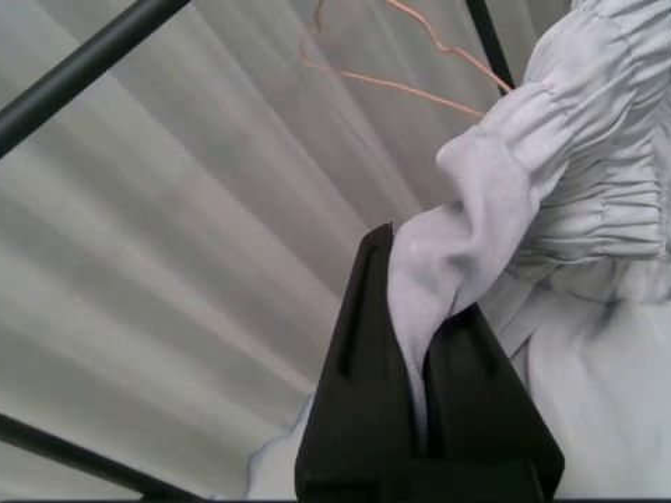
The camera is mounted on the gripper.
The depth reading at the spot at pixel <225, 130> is 105 cm.
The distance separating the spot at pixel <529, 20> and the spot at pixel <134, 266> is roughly 131 cm.
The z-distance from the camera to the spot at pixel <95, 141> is 94 cm.
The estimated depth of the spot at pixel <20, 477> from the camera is 106 cm.
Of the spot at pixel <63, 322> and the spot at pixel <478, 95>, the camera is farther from the spot at pixel <478, 95>.
